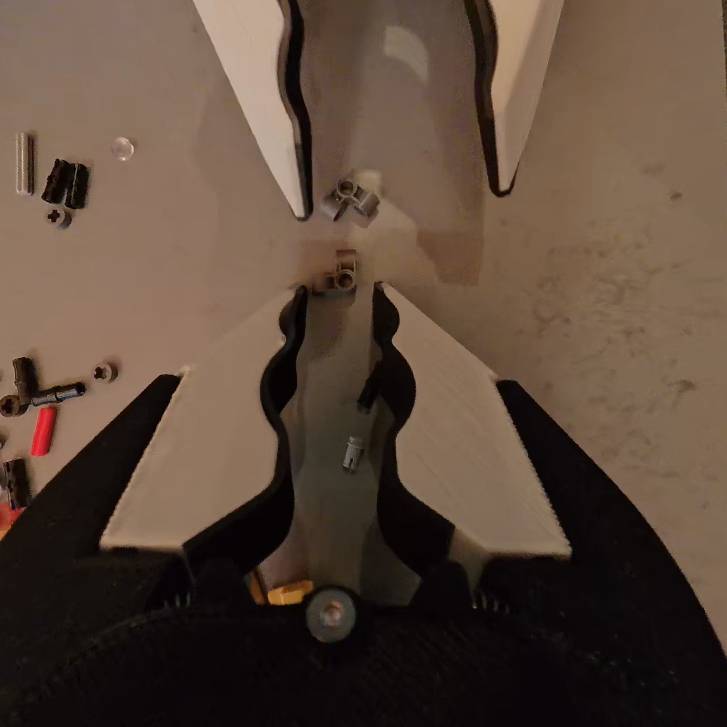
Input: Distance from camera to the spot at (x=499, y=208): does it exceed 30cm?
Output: No
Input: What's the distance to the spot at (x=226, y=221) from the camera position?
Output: Around 15.3cm
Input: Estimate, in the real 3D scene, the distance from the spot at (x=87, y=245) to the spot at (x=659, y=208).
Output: Around 20.7cm
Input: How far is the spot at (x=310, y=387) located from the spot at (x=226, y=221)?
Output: Around 6.8cm
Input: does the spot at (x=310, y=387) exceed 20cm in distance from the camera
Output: No
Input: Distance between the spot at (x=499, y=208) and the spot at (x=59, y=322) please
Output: Around 16.3cm
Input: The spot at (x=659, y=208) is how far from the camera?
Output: Around 16.1cm
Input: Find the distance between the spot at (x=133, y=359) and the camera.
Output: Around 14.8cm
